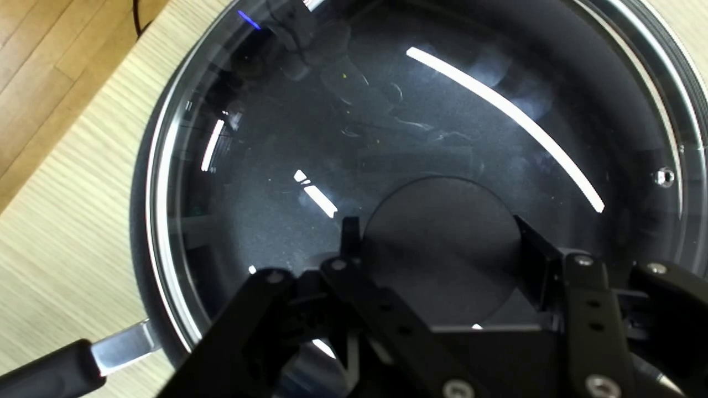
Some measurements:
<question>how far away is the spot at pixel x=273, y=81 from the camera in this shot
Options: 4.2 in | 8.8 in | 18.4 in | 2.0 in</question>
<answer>8.8 in</answer>
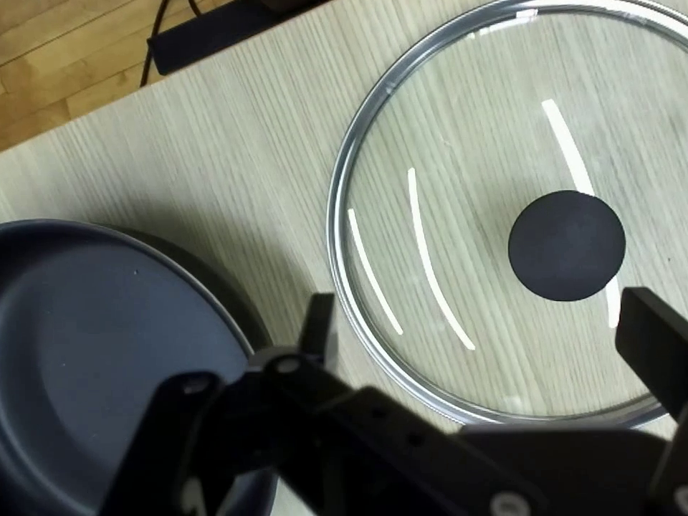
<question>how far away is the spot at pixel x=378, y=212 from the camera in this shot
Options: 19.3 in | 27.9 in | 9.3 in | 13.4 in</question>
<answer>13.4 in</answer>
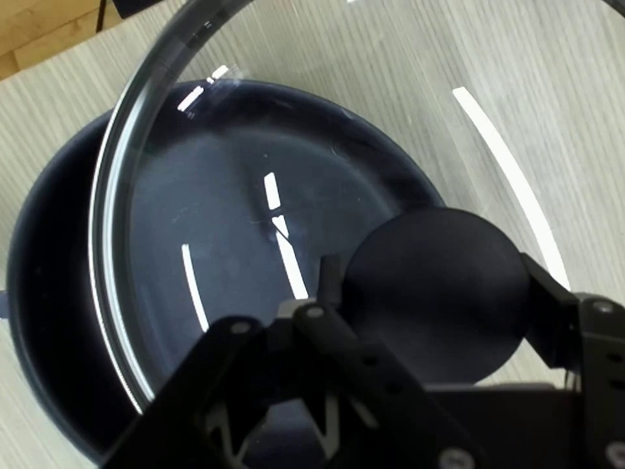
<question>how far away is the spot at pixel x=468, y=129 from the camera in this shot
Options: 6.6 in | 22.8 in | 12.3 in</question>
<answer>12.3 in</answer>
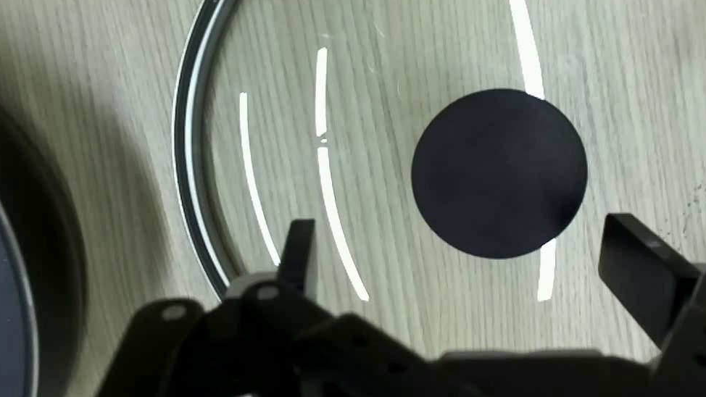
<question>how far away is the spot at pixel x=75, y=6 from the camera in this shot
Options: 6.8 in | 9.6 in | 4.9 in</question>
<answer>9.6 in</answer>
